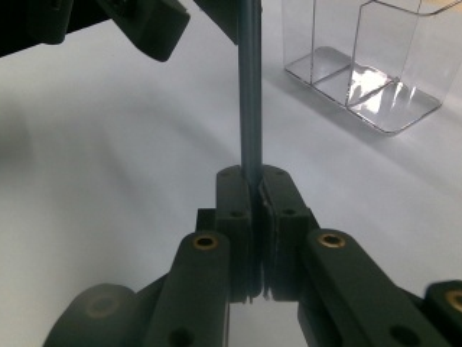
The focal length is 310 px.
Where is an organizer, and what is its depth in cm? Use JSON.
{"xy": [376, 52], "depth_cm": 19.6}
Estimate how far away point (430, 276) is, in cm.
15.8
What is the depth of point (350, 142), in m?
0.226
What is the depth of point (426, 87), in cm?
20.5
